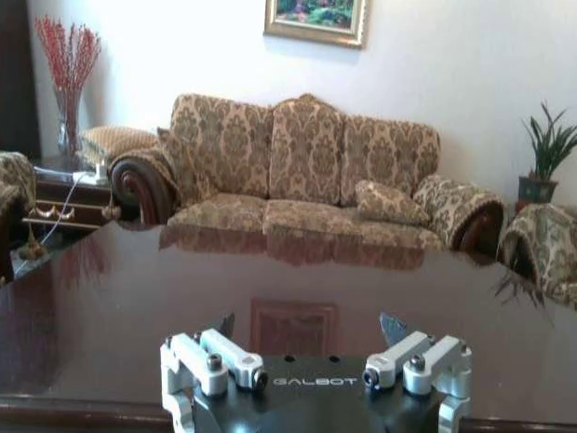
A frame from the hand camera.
[request] What's the camera depth reading for the point at x=246, y=60? Round it. Write numbers in words.
[reply] two hundred forty-nine centimetres
[request] Okay, how far behind the point at x=487, y=199 does the point at x=58, y=52 sit? Round it. Write numbers in words.
[reply] fifty centimetres
[request] Please give distance of the point at x=154, y=67 from the point at x=339, y=106. Round it. Write numbers in words.
[reply] one hundred fifty-four centimetres
[request] 100 centimetres: is the point at x=339, y=106 farther than that from the camera?
[reply] yes
